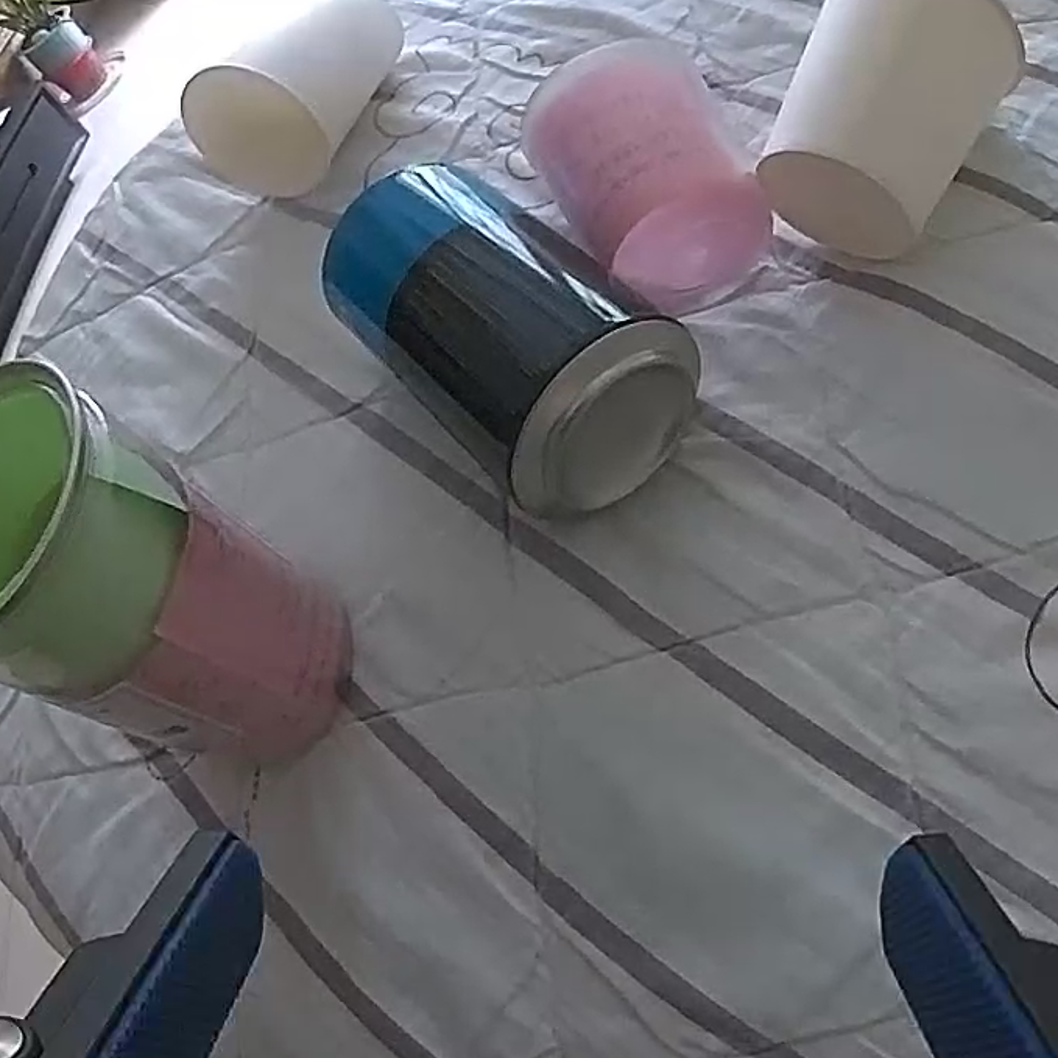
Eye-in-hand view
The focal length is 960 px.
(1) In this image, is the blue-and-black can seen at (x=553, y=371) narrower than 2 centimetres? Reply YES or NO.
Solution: NO
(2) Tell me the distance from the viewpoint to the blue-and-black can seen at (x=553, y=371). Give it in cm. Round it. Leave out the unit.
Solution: 23
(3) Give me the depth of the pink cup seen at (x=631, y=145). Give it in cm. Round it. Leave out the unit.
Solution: 26
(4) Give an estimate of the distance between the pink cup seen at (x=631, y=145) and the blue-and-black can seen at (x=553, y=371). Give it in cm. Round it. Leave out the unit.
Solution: 9
